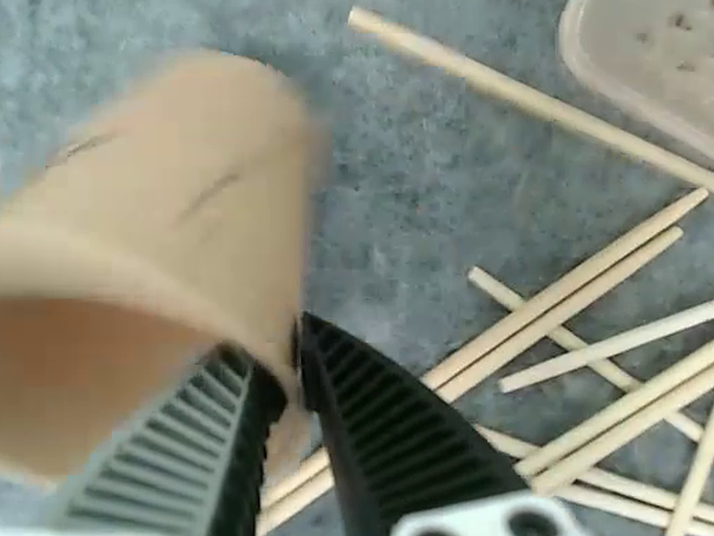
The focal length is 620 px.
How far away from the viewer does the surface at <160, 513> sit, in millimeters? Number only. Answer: 82
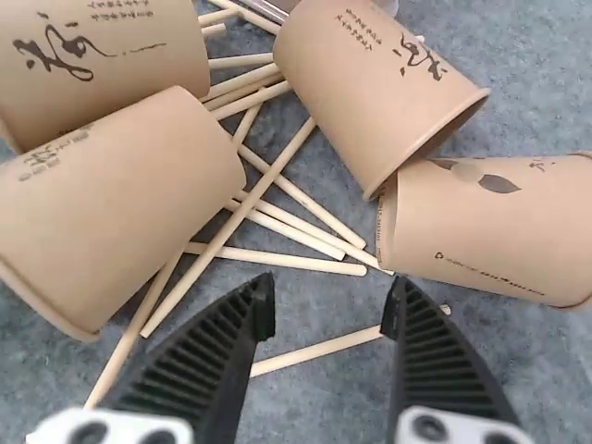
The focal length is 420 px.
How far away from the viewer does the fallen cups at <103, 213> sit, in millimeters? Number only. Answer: 141
